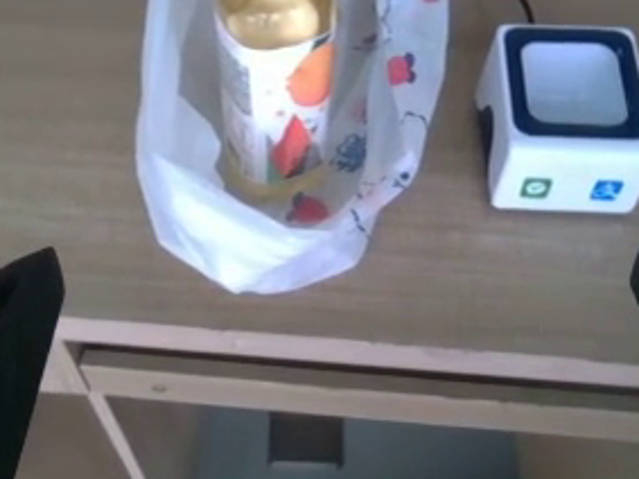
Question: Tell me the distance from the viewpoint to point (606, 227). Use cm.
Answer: roughly 51 cm

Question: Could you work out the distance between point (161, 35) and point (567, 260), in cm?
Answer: roughly 29 cm

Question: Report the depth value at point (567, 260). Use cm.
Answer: roughly 49 cm

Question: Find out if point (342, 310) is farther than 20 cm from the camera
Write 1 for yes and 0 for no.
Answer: 1

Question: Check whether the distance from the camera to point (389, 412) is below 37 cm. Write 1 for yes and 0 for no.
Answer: 0

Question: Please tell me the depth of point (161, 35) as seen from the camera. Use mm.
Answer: roughly 430 mm

